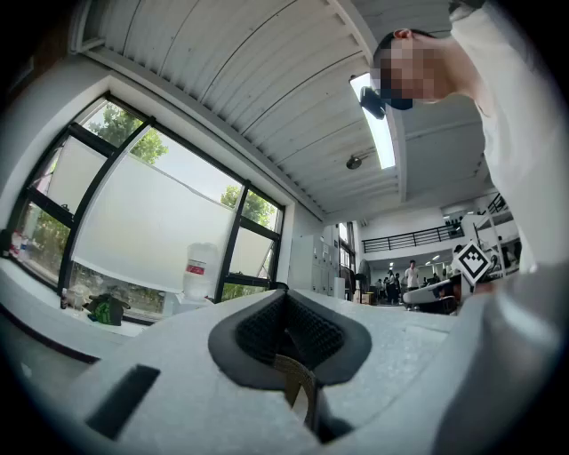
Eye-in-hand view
What distance is the spot at pixel (254, 121) from the camera at?
Answer:
1.53m
From where this photo was taken, how far away is the spot at pixel (185, 305)?
Answer:
0.75m
Please tell me whether the spot at pixel (169, 172) or the spot at pixel (318, 237) is farther from the camera.
Answer:
The spot at pixel (318, 237)
Can you tell how far the spot at pixel (292, 267) is from the camera?
Answer:
2.10m
how far away is the spot at pixel (204, 115) from the camera in this shot
Answer:
1.28m
Estimate depth: the spot at pixel (351, 108).
Answer:
1.21m
Not the pixel distance, the real one: how far is the spot at pixel (351, 108) from the spot at pixel (292, 267)?
Answer:
2.35m
